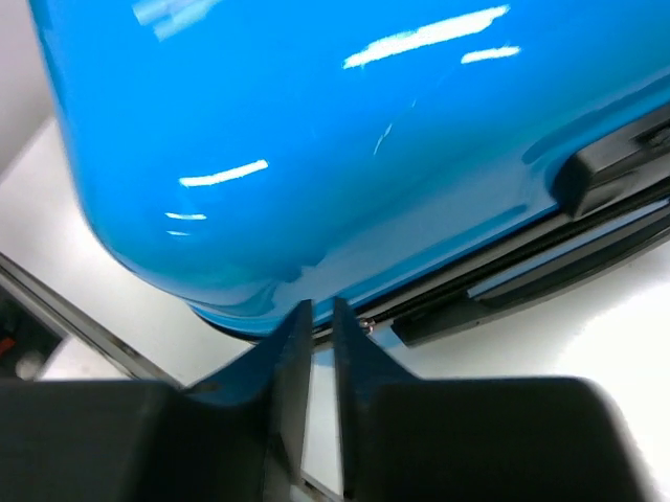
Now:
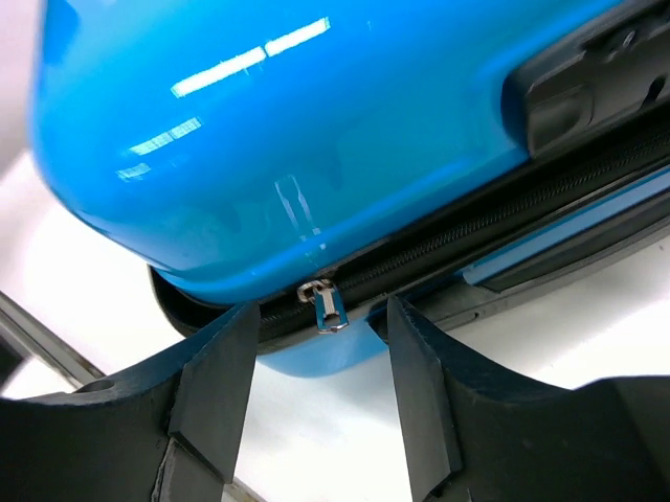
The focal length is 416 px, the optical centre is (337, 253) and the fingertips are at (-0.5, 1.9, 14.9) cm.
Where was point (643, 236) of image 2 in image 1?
[612, 264]
